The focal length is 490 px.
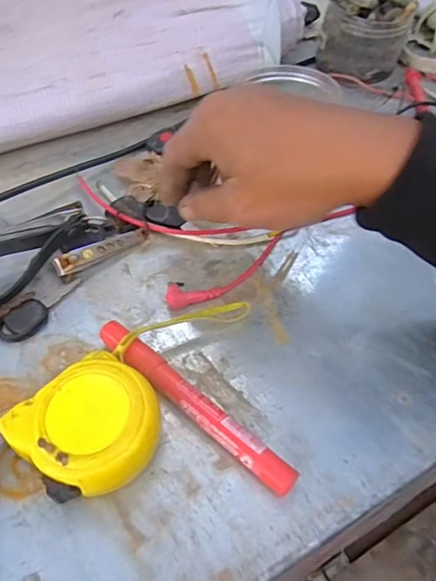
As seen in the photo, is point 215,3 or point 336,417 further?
point 215,3

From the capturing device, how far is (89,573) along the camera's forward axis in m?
0.235

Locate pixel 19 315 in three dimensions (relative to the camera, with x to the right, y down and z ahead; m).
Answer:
(-0.129, 0.016, 0.315)

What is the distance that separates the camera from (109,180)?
0.400m

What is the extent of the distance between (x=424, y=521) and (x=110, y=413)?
4.904 feet

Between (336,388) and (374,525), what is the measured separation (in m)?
1.201

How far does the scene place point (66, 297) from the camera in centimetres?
33.4

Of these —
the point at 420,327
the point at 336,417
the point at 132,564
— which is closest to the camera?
the point at 132,564

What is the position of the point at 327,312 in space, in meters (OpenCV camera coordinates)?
(0.073, 0.015, 0.332)

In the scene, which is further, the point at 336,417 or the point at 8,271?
the point at 8,271

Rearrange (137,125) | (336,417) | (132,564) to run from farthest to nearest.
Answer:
(137,125)
(336,417)
(132,564)

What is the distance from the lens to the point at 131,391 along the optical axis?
0.257 metres

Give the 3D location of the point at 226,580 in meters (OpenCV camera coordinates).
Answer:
(0.004, 0.137, 0.235)

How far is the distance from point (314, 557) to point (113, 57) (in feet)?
4.101

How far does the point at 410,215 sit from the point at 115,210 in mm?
211

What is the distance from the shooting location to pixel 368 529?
1301mm

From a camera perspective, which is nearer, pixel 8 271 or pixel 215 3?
pixel 8 271

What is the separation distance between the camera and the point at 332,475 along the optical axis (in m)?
0.267

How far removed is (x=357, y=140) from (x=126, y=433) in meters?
0.181

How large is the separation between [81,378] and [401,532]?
1402mm

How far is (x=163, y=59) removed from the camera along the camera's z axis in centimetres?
43.1

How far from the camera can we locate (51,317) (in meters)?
0.324

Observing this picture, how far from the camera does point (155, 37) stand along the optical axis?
436 millimetres
